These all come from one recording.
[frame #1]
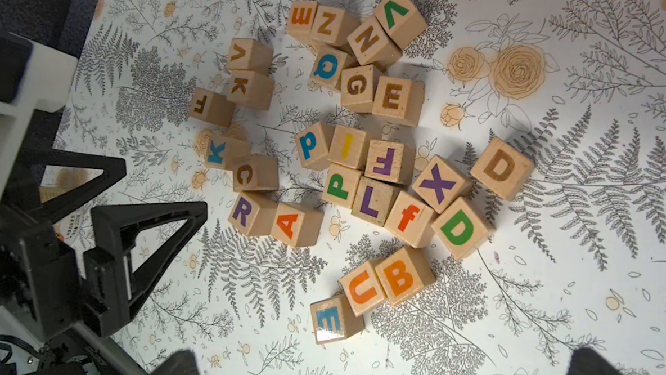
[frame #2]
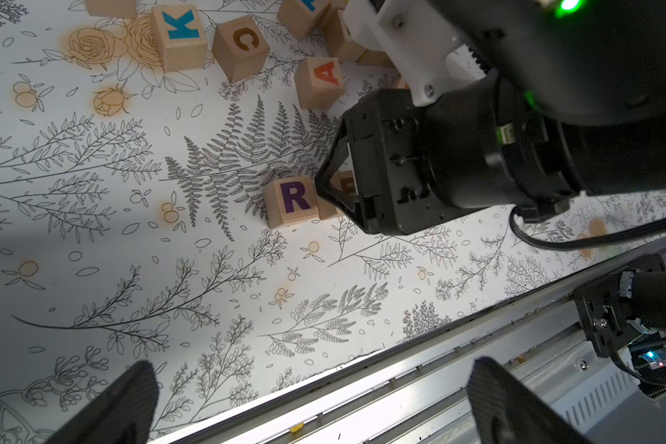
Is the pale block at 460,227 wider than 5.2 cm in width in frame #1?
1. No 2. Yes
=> 1. No
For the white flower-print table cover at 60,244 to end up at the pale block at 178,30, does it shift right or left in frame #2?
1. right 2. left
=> 1. right
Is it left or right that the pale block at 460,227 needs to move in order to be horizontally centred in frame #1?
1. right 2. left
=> 2. left
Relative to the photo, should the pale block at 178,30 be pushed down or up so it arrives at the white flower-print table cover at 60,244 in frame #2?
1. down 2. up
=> 1. down
